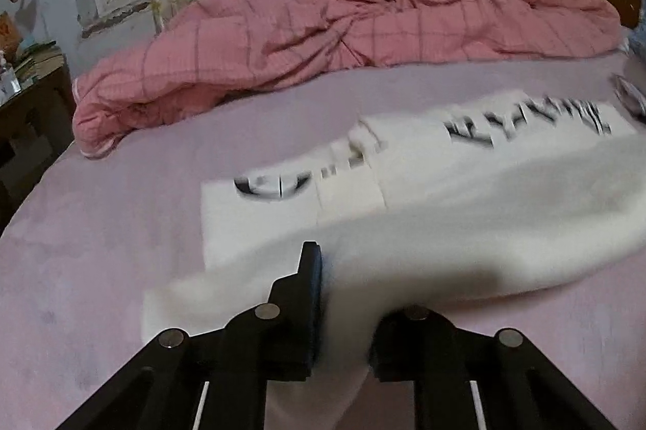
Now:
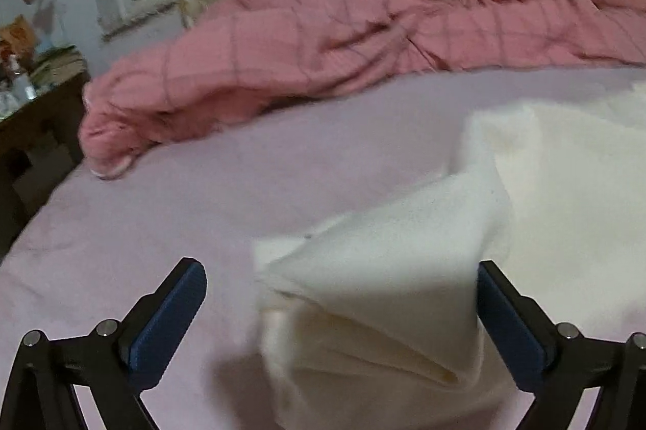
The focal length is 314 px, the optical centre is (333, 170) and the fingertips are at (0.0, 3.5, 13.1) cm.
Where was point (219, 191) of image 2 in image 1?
[182, 162]
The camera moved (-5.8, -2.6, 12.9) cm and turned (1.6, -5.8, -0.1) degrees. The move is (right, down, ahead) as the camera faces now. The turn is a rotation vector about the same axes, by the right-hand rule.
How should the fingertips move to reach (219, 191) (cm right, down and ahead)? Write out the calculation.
In image 1: (182, 162)
Lens distortion: too large to triangulate
Depth ≈ 34.8 cm
Right of the camera ≈ -13.3 cm
Down from the camera ≈ 2.5 cm
Offset = (right, down, depth) - fingertips = (-13.3, 2.5, 34.8) - (0.0, 3.5, 13.1) = (-13.3, -1.0, 21.7) cm
If I closed now, would that point be between the fingertips? no
